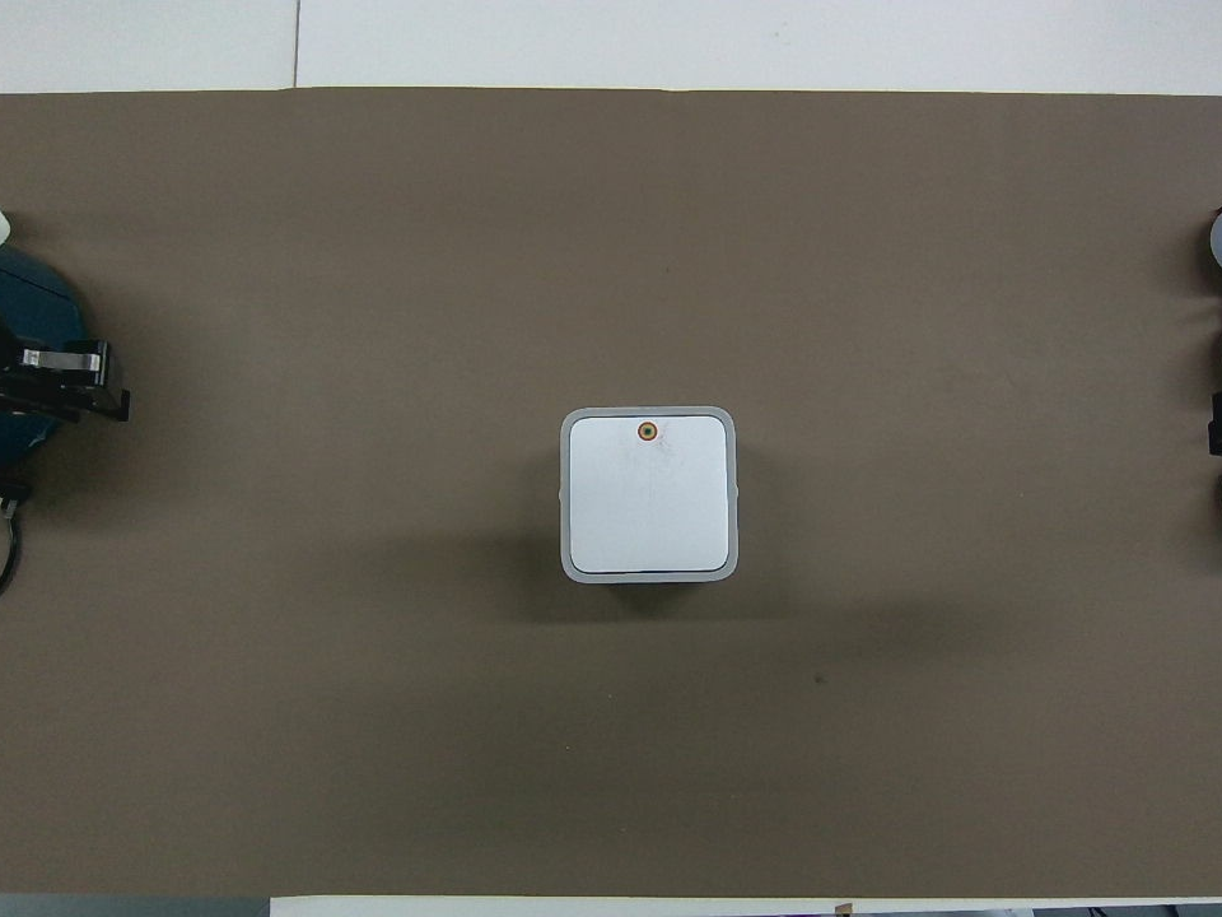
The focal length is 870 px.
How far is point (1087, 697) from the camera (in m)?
0.83
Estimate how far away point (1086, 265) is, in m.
0.88
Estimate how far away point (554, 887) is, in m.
0.81
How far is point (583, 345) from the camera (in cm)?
87.7
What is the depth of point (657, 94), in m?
0.90
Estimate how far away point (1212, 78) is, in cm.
90.4
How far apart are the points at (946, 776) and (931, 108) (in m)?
0.66
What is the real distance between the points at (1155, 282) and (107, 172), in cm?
107.2
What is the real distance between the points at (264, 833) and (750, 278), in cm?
70.5
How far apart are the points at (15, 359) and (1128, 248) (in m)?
0.93
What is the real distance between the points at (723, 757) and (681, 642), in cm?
11.4
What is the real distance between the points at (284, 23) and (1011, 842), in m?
1.09
